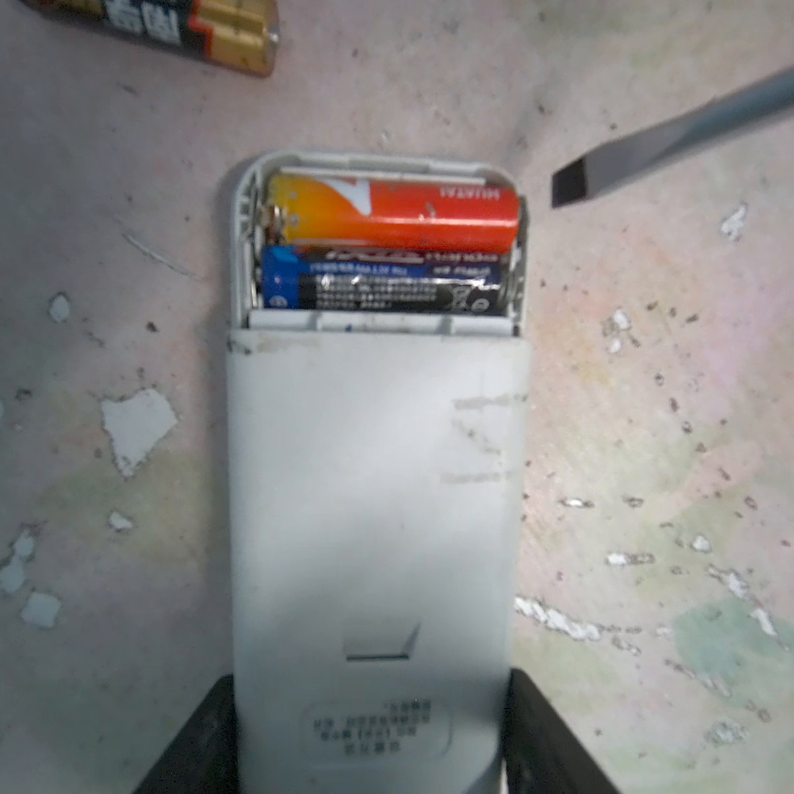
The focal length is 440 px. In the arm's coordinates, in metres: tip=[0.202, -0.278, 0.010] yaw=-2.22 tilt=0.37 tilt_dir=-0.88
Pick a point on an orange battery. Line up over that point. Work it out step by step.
Orange battery: pixel (325, 210)
Where the gripper would land: (363, 692)
Gap right in the picture: about -0.007 m
Gap up in the picture: about 0.088 m
Picture right, in the arm's axes = (cos(yaw), sin(yaw)) = (cos(-2.22), sin(-2.22)) = (-0.605, -0.797)
Picture up, in the arm's axes = (-sin(yaw), cos(yaw)) = (0.797, -0.605)
Move = gap right * picture right + gap up * picture up = -0.007 * (-0.605, -0.797) + 0.088 * (0.797, -0.605) = (0.074, -0.048) m
Target = tip + move = (0.202, -0.278) + (0.074, -0.048) = (0.276, -0.326) m
Distance to move = sqrt(0.074^2 + (-0.048)^2) = 0.088 m
Already lined up (within 0.02 m)? 0.088 >= 0.02, so no
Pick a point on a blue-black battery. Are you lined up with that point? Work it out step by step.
Blue-black battery: pixel (334, 279)
Where the gripper would land: (363, 692)
Gap right in the picture: about -0.005 m
Gap up in the picture: about 0.078 m
Picture right, in the arm's axes = (cos(yaw), sin(yaw)) = (cos(-2.22), sin(-2.22)) = (-0.605, -0.797)
Picture up, in the arm's axes = (-sin(yaw), cos(yaw)) = (0.797, -0.605)
Move = gap right * picture right + gap up * picture up = -0.005 * (-0.605, -0.797) + 0.078 * (0.797, -0.605) = (0.065, -0.043) m
Target = tip + move = (0.202, -0.278) + (0.065, -0.043) = (0.267, -0.321) m
Distance to move = sqrt(0.065^2 + (-0.043)^2) = 0.078 m
Lined up (within 0.02 m)? 0.078 >= 0.02, so no
